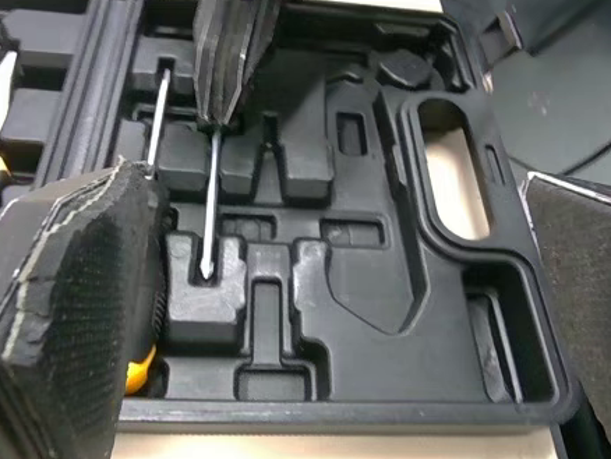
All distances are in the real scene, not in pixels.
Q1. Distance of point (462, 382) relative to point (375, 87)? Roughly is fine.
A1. Best guess: 17 cm.

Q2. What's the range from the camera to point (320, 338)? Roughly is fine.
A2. It's 20 cm away.

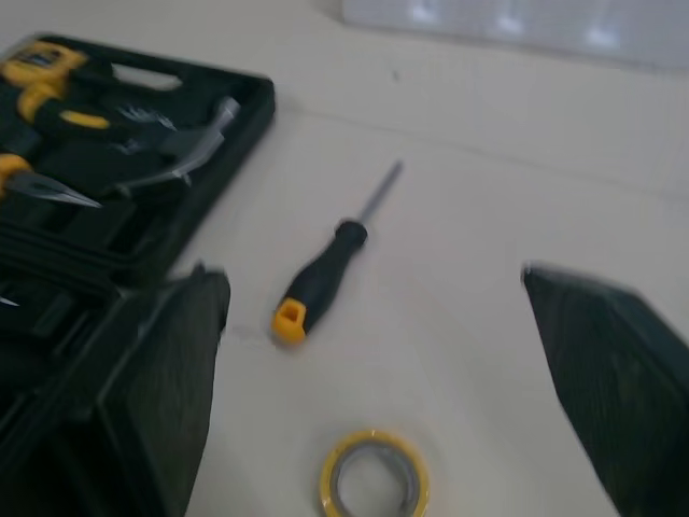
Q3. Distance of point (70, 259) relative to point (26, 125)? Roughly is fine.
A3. Best guess: 14 cm.

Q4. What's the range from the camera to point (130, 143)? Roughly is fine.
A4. It's 29 cm away.

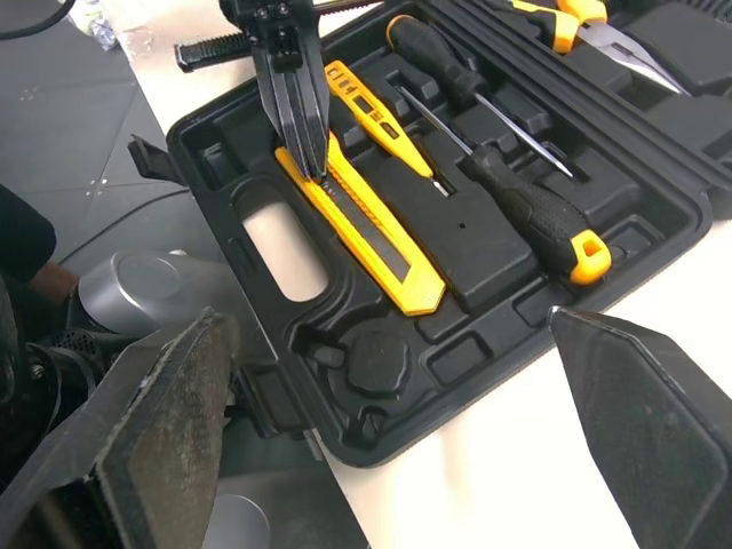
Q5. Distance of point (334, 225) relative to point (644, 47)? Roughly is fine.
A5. Best guess: 19 cm.

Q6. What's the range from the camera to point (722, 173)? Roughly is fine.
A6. It's 20 cm away.

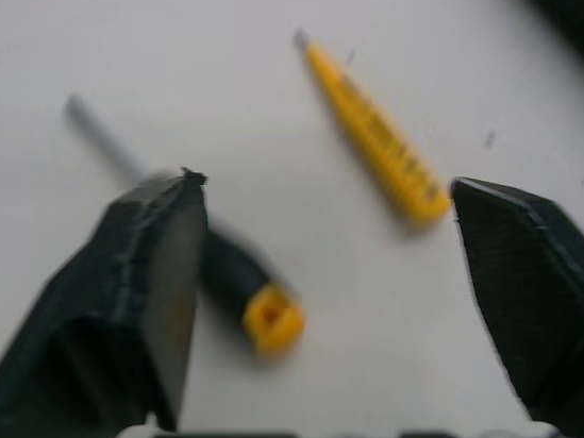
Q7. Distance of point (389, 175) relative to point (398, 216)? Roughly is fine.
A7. Best guess: 2 cm.

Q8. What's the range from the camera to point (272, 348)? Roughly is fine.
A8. It's 15 cm away.

